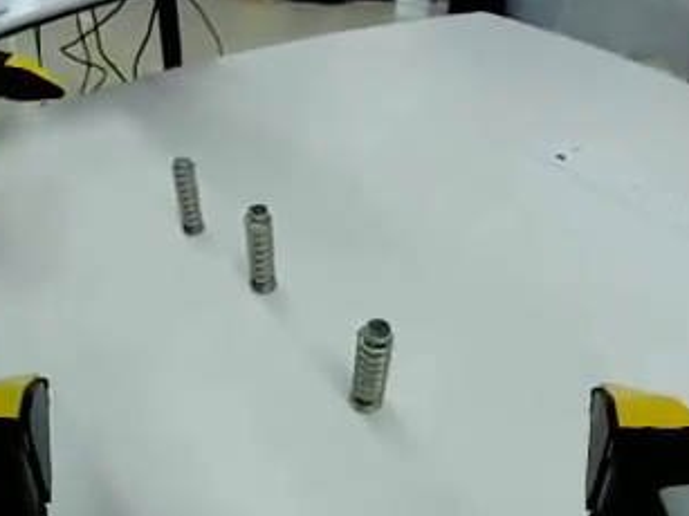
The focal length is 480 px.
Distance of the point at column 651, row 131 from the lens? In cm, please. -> 53.0 cm
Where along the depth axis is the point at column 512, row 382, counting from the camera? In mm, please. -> 247 mm
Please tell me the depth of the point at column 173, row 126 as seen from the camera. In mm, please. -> 466 mm
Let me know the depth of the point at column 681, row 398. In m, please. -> 0.228 m
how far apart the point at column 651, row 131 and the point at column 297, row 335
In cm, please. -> 55.3 cm
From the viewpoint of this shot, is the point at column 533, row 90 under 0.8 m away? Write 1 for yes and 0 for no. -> 1
